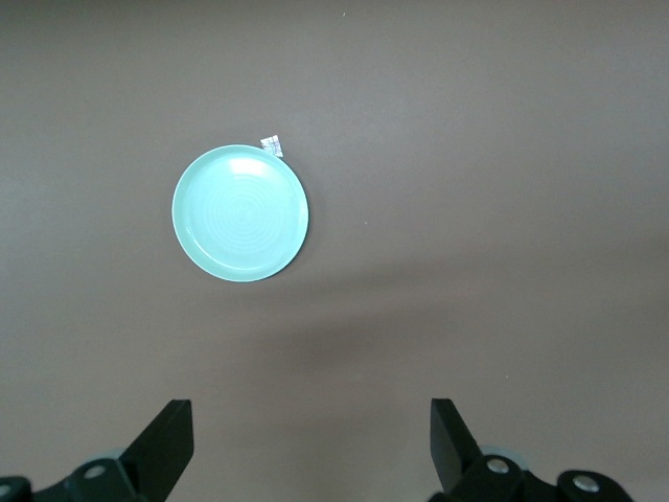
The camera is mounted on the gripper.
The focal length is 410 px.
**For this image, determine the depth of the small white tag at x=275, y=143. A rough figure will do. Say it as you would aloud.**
Fifty-five centimetres

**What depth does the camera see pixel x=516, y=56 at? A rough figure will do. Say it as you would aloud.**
Fifty-three centimetres

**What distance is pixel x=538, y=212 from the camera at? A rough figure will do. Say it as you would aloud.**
Fifty-six centimetres

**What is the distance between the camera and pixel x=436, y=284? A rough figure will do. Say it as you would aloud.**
Fifty-eight centimetres

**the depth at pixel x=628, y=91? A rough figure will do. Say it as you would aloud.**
Fifty-three centimetres

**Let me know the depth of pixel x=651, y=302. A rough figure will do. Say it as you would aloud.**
Fifty-seven centimetres

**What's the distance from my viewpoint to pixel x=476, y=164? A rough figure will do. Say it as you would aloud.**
Fifty-five centimetres

